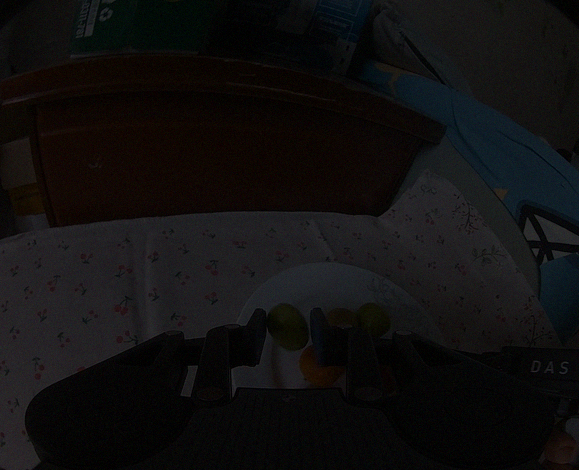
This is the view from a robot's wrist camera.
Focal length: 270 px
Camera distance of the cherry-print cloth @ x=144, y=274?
About 21.0 centimetres.

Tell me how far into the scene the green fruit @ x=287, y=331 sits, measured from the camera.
About 14.8 centimetres.

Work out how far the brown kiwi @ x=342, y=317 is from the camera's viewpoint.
About 20.6 centimetres.

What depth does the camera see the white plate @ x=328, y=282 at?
About 25.2 centimetres.

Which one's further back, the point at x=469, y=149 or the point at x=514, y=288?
The point at x=469, y=149.

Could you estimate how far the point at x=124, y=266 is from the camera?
About 20.8 centimetres.

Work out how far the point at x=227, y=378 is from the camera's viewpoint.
About 6.7 centimetres.

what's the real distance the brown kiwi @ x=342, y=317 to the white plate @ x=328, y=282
About 5.1 centimetres.

